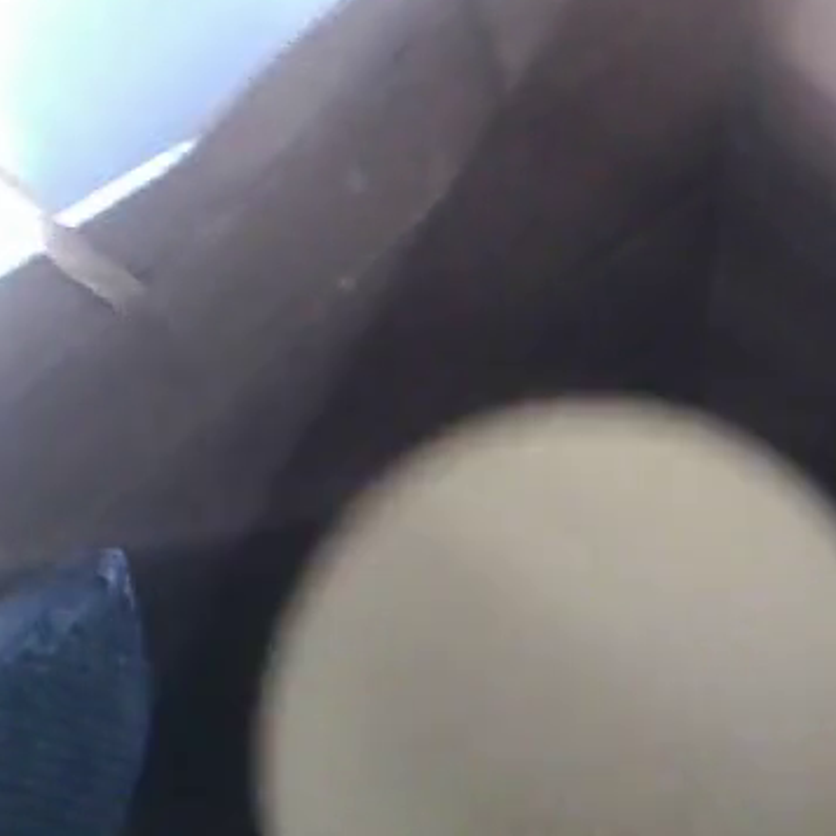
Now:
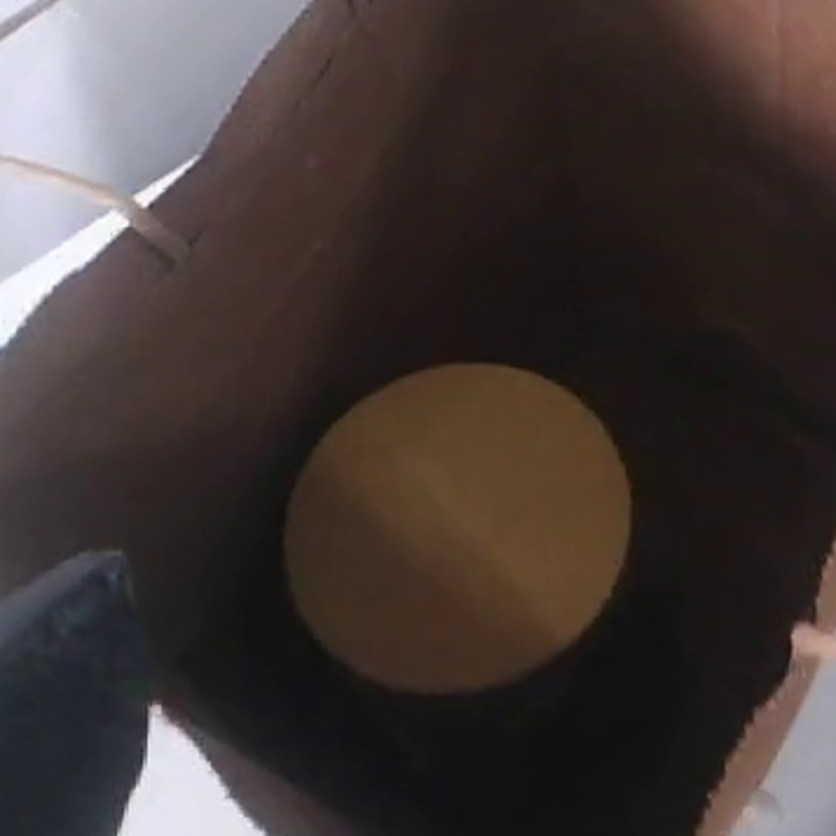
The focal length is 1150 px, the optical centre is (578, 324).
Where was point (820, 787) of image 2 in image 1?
out of view
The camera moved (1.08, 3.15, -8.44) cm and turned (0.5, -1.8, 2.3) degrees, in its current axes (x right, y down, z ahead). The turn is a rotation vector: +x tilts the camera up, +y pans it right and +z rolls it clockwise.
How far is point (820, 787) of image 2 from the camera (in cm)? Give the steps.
Same point in image 1: out of view, so can't triangulate
Depth by eye ≈ 41.5 cm
